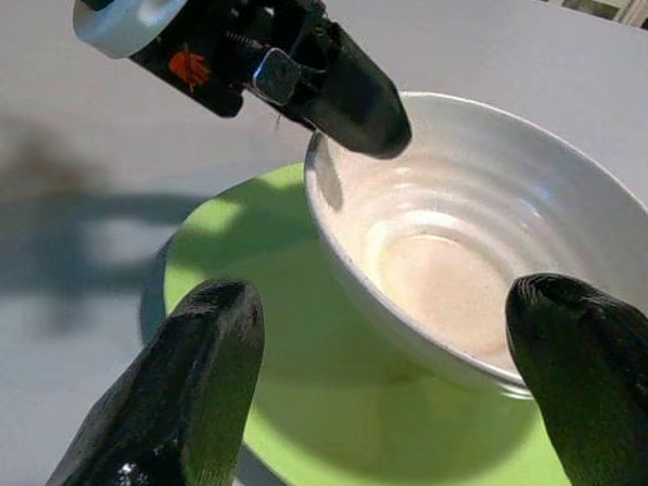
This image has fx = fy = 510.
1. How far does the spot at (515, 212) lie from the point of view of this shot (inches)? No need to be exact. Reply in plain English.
Close to 9 inches.
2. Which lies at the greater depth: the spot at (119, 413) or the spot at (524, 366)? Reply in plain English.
The spot at (524, 366) is farther.
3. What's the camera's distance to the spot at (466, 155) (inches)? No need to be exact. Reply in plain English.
Looks like 9 inches.
